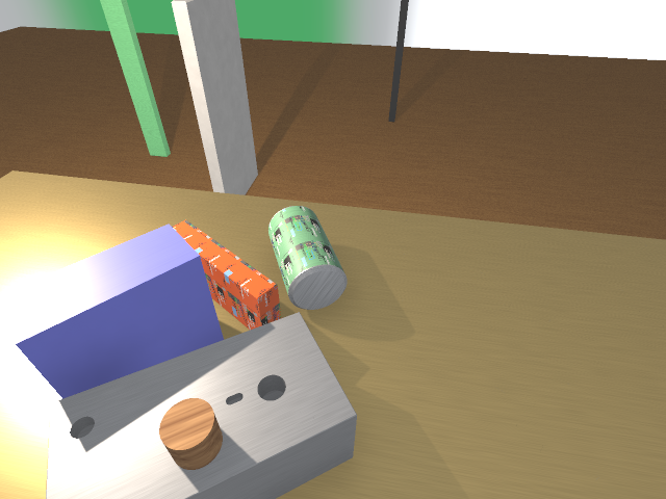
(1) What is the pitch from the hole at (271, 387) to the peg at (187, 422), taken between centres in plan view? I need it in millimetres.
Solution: 60
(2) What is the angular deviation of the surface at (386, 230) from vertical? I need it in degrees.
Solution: 90
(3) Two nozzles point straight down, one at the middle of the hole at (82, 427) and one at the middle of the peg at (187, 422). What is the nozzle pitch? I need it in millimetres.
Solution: 82
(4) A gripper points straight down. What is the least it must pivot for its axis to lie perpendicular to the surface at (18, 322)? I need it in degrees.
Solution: 0
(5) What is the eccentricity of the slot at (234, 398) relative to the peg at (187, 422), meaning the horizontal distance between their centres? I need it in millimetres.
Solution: 37
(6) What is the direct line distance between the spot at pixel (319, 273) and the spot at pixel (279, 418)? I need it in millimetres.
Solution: 162
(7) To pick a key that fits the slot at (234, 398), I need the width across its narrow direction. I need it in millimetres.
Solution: 7
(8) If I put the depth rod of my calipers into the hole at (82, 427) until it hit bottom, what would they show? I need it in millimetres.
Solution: 12
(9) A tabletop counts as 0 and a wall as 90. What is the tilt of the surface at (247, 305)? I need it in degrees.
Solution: 90
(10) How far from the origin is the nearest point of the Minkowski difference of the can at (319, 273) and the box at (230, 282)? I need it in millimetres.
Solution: 19
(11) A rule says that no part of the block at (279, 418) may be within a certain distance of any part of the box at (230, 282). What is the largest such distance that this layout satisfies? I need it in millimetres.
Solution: 35
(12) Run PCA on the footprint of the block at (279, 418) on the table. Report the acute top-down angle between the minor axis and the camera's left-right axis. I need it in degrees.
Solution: 63
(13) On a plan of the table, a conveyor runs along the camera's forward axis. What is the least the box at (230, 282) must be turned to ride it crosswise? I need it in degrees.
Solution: 42
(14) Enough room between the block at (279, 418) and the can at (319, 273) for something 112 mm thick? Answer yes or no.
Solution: no
